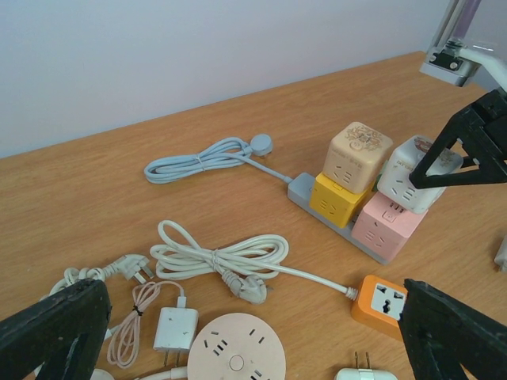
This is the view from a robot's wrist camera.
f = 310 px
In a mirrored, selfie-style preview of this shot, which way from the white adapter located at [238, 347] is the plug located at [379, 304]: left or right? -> Left
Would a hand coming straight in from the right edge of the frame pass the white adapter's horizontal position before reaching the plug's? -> No
